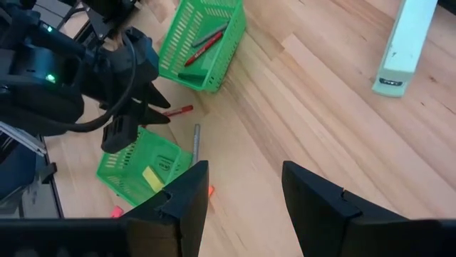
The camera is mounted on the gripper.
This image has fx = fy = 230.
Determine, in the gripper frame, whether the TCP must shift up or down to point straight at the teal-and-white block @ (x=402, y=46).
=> up
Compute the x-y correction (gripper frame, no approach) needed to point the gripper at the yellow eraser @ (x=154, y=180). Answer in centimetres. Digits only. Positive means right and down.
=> [-13.4, 16.7]
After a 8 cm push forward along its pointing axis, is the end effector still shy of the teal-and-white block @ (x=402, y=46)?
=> yes
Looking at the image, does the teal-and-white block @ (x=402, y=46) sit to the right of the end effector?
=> yes
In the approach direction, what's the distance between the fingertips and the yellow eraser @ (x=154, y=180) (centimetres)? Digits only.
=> 24.9
